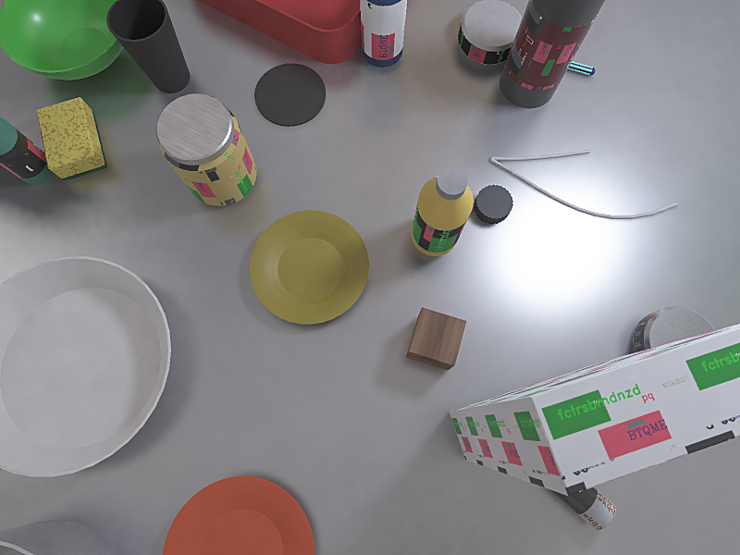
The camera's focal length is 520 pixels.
the bowl at (58, 36) camera range: 29 inches
distance between the jar at (206, 149) and the bowl at (58, 36): 15 inches
estimated depth of the spot at pixel (324, 271): 25 inches
distance from camera to the jar at (206, 149): 22 inches
the spot at pixel (0, 549) observed depth: 22 inches
measured depth of the cup at (154, 48): 25 inches
